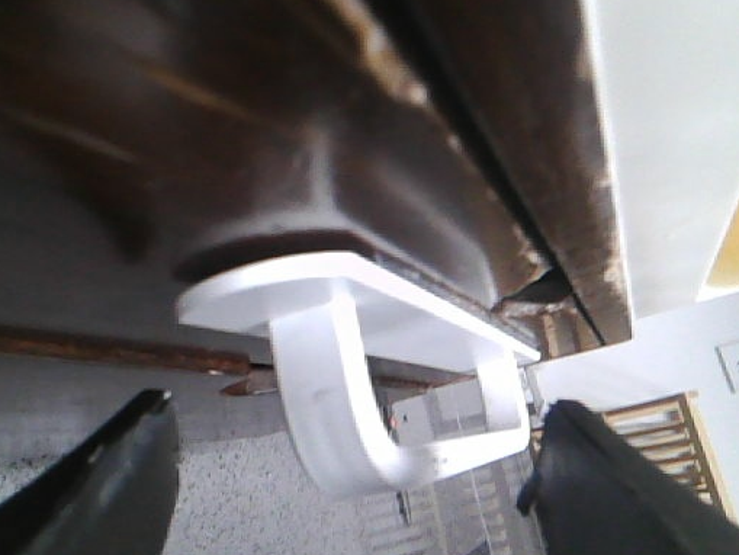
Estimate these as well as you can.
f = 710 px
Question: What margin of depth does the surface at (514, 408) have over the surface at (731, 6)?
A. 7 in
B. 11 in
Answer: A. 7 in

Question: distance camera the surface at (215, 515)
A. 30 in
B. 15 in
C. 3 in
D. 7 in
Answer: B. 15 in

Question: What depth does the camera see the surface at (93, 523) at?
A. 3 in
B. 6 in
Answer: A. 3 in

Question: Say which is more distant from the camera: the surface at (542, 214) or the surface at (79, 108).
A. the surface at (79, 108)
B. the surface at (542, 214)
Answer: B. the surface at (542, 214)

